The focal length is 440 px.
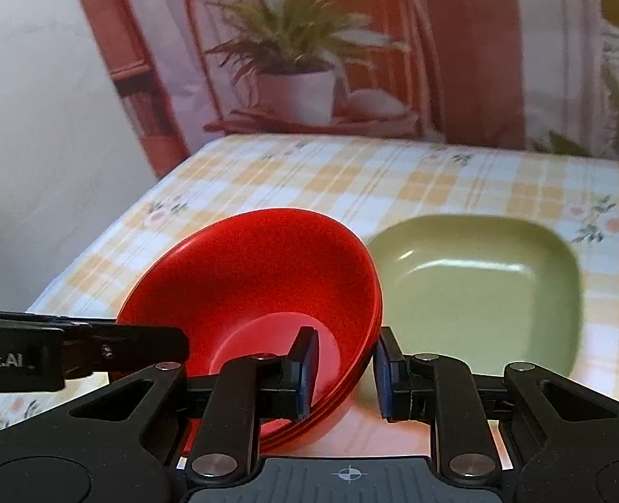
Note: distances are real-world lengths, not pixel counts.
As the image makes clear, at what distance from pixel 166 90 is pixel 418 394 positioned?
84.9 centimetres

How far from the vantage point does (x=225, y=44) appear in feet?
2.119

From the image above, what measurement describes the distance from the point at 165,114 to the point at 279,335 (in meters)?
0.791

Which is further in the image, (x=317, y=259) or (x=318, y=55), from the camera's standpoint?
(x=318, y=55)

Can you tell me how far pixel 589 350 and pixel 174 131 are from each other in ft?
2.813

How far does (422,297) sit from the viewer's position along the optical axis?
298mm

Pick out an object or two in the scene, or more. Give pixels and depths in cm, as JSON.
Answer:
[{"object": "white wall", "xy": [14, 147], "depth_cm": 86.7}]

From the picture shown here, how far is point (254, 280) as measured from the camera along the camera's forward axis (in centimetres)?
20.6

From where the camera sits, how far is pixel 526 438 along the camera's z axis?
0.067 metres

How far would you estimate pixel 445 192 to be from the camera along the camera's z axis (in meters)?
0.402

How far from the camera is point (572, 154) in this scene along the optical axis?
1.535 feet

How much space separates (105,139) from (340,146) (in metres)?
0.740

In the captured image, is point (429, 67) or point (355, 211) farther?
point (429, 67)

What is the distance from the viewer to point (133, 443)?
6.2 cm

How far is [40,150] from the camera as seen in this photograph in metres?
0.916

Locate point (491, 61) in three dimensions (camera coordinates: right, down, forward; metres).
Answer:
(0.212, -0.224, 0.451)

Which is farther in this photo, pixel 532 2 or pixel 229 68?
pixel 229 68

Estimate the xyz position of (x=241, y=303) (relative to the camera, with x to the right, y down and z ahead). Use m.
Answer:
(-0.033, 0.025, 0.208)
